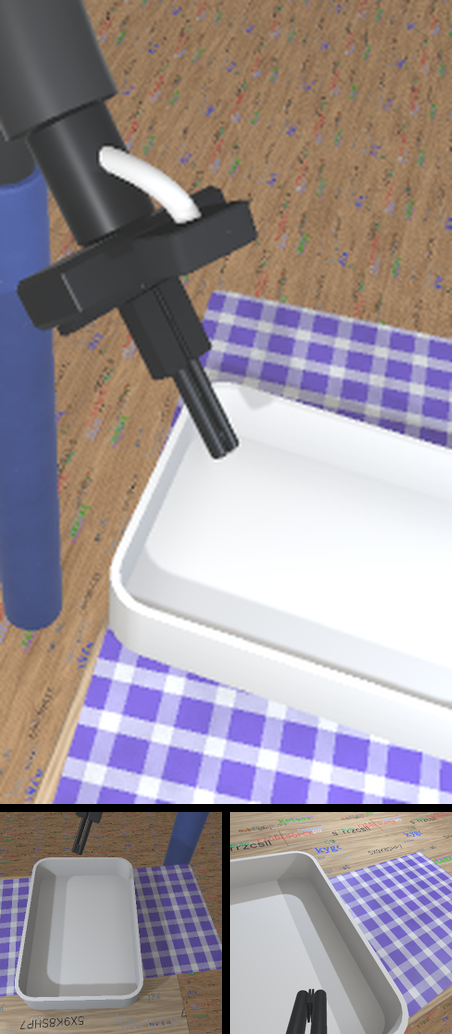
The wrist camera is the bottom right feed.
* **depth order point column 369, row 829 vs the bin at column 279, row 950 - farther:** Point column 369, row 829.
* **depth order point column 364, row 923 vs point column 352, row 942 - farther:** Point column 364, row 923.
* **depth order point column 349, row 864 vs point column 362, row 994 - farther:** Point column 349, row 864.
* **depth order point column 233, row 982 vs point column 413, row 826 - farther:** Point column 413, row 826.
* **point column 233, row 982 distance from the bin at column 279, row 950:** 7 centimetres.
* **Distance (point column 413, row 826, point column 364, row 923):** 43 centimetres.
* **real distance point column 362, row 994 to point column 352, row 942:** 7 centimetres.
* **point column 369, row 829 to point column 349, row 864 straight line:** 18 centimetres.
